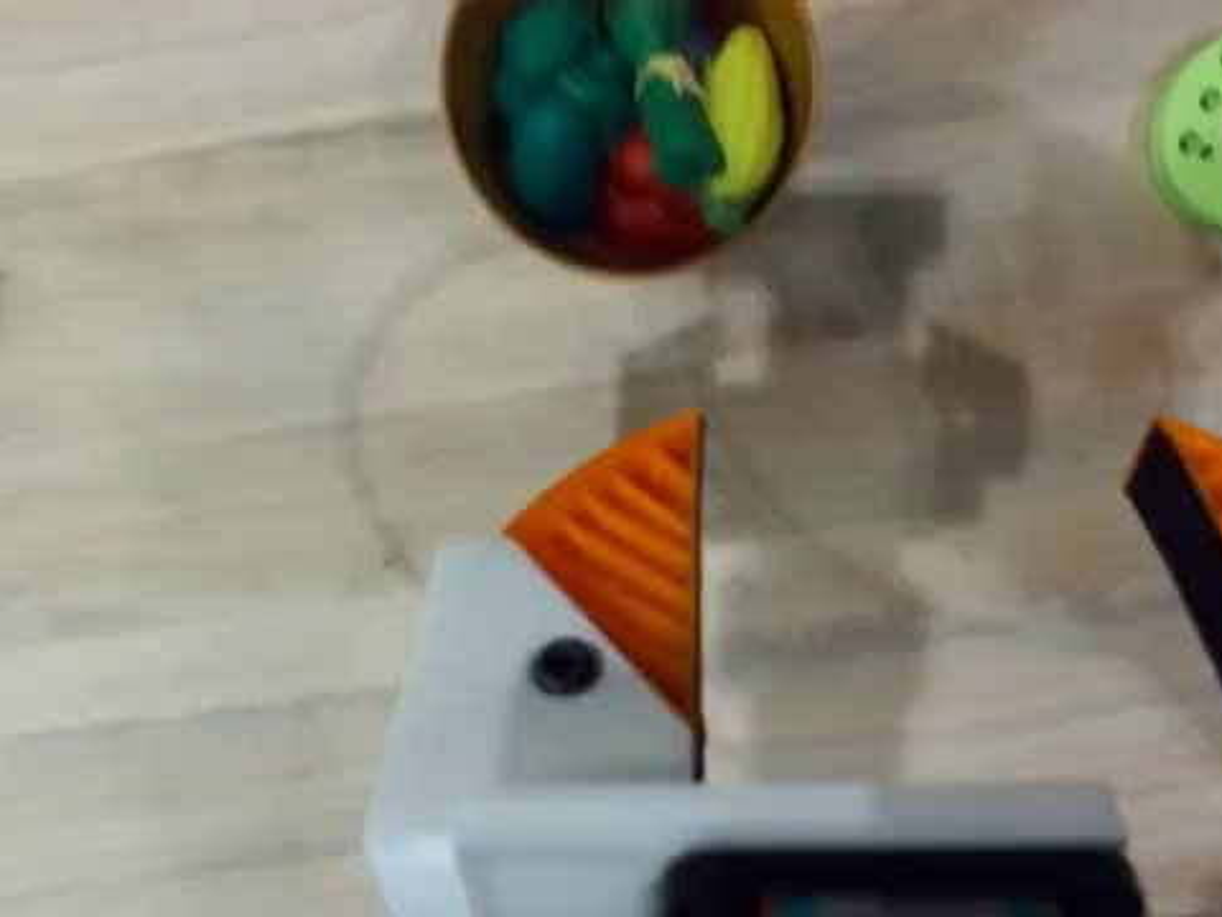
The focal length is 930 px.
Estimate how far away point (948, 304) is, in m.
0.449
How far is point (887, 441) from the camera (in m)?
0.450
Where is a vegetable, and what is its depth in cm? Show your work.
Position in the image: (744, 85)
Edge pixels: (714, 128), (783, 131)
Span in pixels = √((783 - 714)² + (131 - 128)²) = 69 px
Physical span ≈ 2.7 cm
Distance = focal length · physical span / span in pixels = 930 · 2.7 / 69 = 36.4 cm
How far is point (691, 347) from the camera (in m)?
0.454
